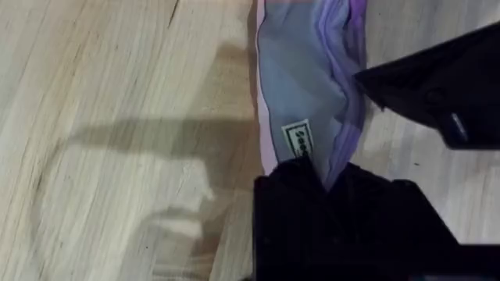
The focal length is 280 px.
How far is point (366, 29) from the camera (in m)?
0.28
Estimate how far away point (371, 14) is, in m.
0.28
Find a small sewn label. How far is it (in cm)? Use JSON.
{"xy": [298, 129], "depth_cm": 18.7}
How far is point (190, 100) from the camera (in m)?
0.24
